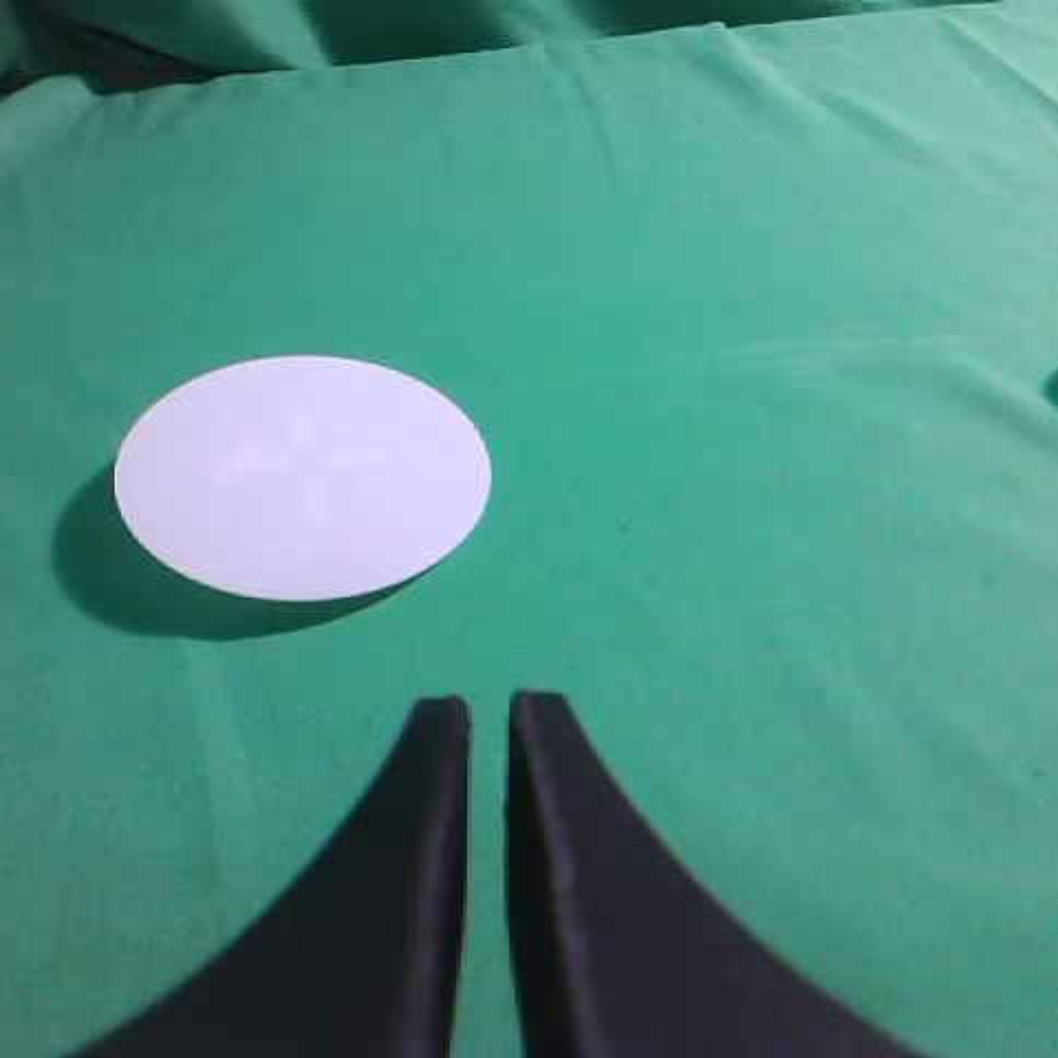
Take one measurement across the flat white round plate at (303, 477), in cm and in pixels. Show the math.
Real span ≈ 11.7 cm
Opposite edges: (115, 478), (490, 478)
Span in pixels = 490 − 115 = 375 px
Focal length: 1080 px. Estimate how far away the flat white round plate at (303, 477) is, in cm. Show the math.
Depth = focal length × real span / span in pixels = 1080 × 11.7 / 375 = 33.7 cm
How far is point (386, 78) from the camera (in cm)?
62.4
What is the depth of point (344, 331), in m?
0.421
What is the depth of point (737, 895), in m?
0.234
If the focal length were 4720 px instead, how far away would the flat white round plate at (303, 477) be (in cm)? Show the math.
Depth = focal length × real span / span in pixels = 4720 × 11.7 / 375 = 147.3 cm
